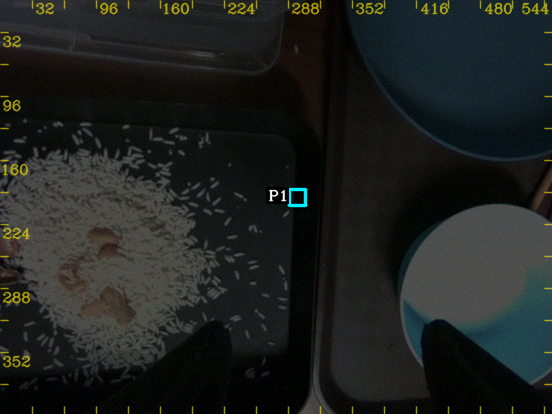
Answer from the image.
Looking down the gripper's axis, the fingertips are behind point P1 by 15.6 cm.
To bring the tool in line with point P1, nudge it left.
